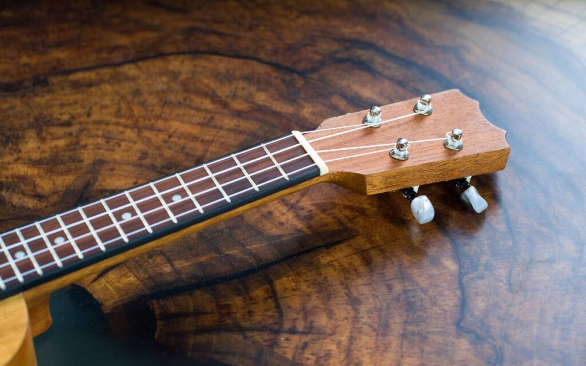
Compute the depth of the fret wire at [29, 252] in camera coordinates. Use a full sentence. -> The camera depth at the fret wire at [29, 252] is 0.641 m.
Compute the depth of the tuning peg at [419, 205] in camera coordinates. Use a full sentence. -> The camera depth at the tuning peg at [419, 205] is 0.701 m.
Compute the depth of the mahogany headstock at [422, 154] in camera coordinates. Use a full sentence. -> The camera depth at the mahogany headstock at [422, 154] is 0.714 m.
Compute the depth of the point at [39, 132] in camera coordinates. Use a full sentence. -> The camera depth at the point at [39, 132] is 0.768 m.
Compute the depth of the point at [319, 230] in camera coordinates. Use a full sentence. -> The camera depth at the point at [319, 230] is 0.707 m.
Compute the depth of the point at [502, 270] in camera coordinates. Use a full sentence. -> The camera depth at the point at [502, 270] is 0.677 m.
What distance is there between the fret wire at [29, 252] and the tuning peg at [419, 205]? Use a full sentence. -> The tuning peg at [419, 205] lies at a distance from the fret wire at [29, 252] of about 0.253 m.
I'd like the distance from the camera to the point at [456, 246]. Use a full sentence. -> From the look of it, the point at [456, 246] is 0.693 m from the camera.
